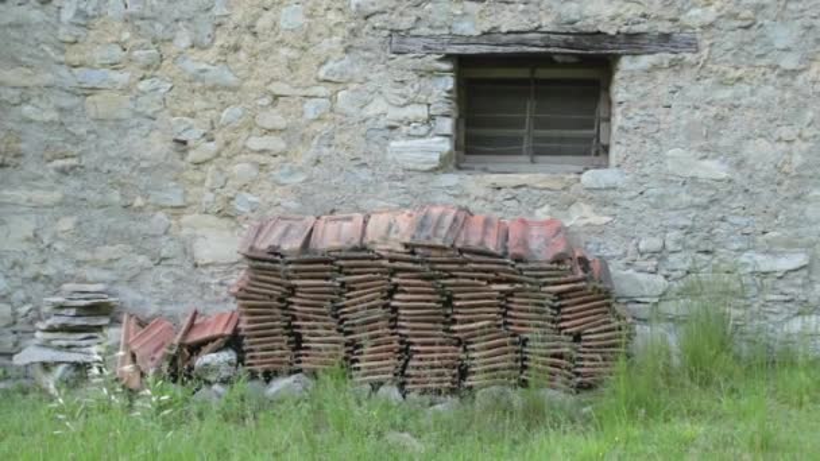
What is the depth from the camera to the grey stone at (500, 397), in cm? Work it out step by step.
Edges: (474, 397), (521, 398)
Actual span across the view ≈ 21.4 cm
Span in pixels = √((521 − 474)² + (398 − 397)²) = 47 px
Focal length ≈ 930 px
Distance = focal length × actual span / span in pixels = 930 × 21.4 / 47 = 423.4 cm
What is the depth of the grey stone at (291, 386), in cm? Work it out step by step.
Edges: (264, 391), (313, 383)
Actual span across the view ≈ 24.0 cm
Span in pixels = √((313 − 264)² + (391 − 383)²) = 50 px
Distance = focal length × actual span / span in pixels = 930 × 24.0 / 50 = 446.4 cm
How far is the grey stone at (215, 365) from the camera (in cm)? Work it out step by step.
Edges: (193, 365), (238, 365)
Actual span across the view ≈ 22.0 cm
Span in pixels = 238 − 193 = 45 px
Distance = focal length × actual span / span in pixels = 930 × 22.0 / 45 = 454.7 cm
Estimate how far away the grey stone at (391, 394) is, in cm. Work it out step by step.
Edges: (376, 391), (403, 400)
Actual span across the view ≈ 13.7 cm
Span in pixels = √((403 − 376)² + (400 − 391)²) = 28 px
Distance = focal length × actual span / span in pixels = 930 × 13.7 / 28 = 455.0 cm
